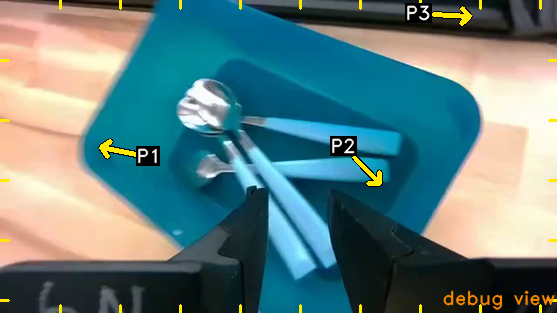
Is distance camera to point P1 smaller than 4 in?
no

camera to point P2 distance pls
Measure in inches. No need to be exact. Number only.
7

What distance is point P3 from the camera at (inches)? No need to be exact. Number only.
6

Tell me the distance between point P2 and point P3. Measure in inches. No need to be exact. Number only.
4

